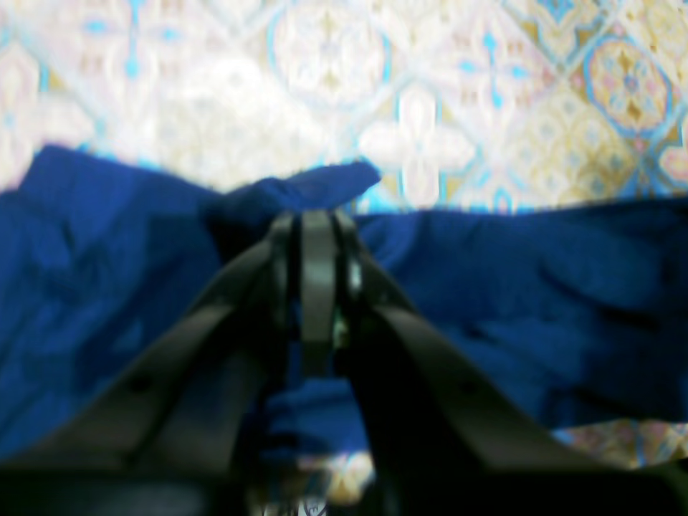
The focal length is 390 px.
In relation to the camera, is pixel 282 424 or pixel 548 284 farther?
pixel 548 284

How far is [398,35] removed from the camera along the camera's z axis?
278 mm

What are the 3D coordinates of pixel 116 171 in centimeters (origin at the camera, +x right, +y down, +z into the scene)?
(-12.6, -4.8, 20.6)

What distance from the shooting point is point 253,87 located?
0.798ft

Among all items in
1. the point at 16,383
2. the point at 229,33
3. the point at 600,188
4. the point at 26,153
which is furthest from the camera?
the point at 600,188

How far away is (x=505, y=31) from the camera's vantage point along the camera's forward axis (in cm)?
30.3

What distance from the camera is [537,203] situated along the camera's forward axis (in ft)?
0.938

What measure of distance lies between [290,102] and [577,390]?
25.8 centimetres

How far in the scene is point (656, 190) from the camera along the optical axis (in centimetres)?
31.6

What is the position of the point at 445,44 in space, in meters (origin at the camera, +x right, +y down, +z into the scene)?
(0.072, -0.153, 0.287)

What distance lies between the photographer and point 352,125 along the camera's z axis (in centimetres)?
25.8

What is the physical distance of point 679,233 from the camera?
303mm

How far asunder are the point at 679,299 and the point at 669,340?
30 millimetres

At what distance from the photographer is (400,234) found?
244mm

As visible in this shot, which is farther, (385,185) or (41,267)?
(385,185)

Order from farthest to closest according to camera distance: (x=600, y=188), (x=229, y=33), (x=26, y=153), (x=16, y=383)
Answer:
(x=600, y=188), (x=229, y=33), (x=26, y=153), (x=16, y=383)

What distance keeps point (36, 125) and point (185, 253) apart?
0.383 ft

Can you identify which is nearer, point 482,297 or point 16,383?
point 16,383

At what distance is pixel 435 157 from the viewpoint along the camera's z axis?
270 mm

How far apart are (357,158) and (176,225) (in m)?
0.122

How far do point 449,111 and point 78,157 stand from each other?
23.7cm

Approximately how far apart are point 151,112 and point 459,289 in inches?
8.48

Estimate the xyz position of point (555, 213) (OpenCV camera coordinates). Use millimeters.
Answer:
(147, -31, 285)
